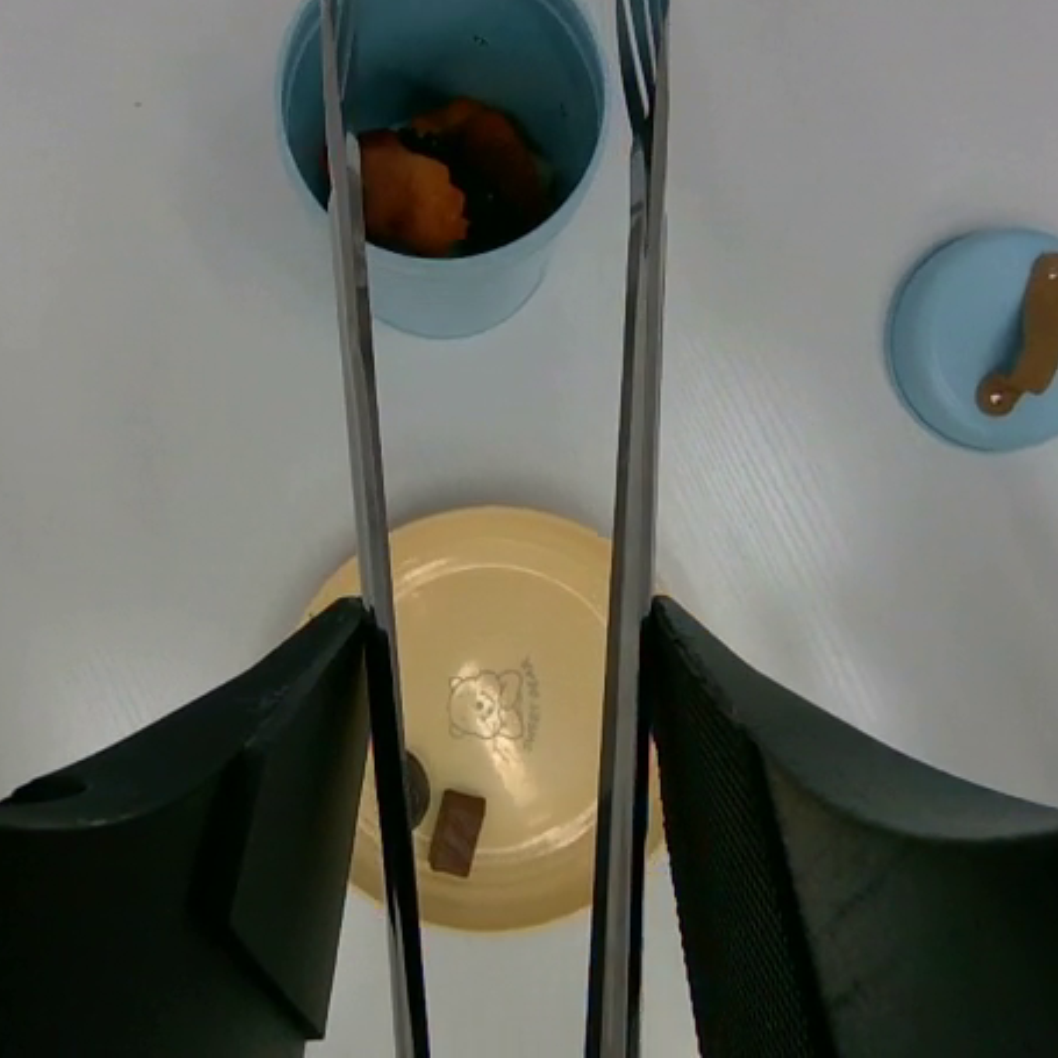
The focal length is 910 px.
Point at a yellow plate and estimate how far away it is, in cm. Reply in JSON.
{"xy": [498, 587], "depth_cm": 43.4}
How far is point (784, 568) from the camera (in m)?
0.447
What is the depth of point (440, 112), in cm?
35.6
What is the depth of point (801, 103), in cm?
43.9
